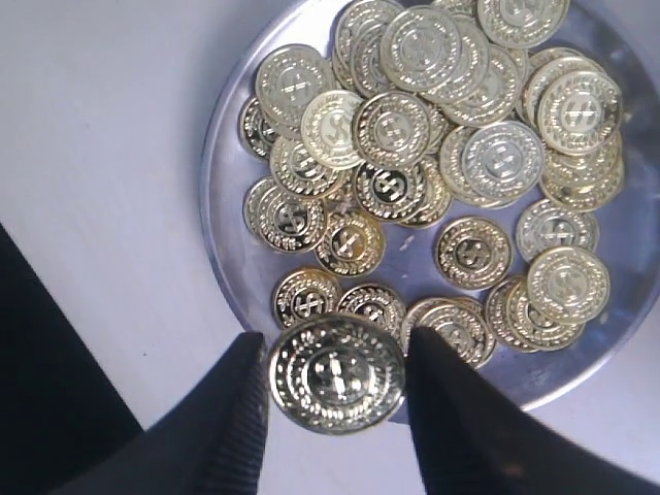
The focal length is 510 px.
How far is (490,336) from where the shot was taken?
0.233 metres

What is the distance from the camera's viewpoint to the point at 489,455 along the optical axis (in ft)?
0.225

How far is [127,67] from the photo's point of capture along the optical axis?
0.238m

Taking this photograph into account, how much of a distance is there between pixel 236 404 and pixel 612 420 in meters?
0.215

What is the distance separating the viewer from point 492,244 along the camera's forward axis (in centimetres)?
23.0

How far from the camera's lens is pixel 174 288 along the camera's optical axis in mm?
251

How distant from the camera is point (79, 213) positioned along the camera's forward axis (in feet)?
0.824

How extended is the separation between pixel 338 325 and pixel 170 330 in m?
0.159

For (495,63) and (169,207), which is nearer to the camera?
(495,63)

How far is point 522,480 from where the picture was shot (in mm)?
62

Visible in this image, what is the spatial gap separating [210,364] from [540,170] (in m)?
0.179

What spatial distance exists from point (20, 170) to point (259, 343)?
20.3 cm

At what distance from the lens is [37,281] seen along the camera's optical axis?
25.8cm

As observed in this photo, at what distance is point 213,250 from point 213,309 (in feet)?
0.107

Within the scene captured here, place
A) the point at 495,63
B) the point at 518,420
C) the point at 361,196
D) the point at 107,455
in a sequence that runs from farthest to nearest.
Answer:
1. the point at 107,455
2. the point at 361,196
3. the point at 495,63
4. the point at 518,420

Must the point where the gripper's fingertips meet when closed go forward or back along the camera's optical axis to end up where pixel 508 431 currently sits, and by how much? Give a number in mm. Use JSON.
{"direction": "back", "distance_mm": 45}

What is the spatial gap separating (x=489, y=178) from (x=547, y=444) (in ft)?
0.538

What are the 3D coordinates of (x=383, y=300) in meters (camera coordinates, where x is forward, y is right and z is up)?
(0.237, 0.026, -0.034)

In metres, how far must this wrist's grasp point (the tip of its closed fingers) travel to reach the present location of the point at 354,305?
0.118

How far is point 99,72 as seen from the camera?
0.240 meters

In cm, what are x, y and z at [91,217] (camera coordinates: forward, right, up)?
(25.1, -11.6, 0.5)

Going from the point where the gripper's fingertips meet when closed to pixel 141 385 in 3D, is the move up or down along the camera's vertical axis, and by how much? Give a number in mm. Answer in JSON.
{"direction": "down", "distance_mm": 46}

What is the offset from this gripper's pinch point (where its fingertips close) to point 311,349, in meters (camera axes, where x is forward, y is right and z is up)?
(0.001, -0.005, 0.005)

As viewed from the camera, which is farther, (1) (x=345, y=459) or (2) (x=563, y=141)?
(1) (x=345, y=459)

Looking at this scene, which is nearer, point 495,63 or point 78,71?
point 495,63

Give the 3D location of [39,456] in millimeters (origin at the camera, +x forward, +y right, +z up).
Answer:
(268, -151, -120)

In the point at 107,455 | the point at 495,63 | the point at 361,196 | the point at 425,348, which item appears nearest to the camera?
the point at 425,348
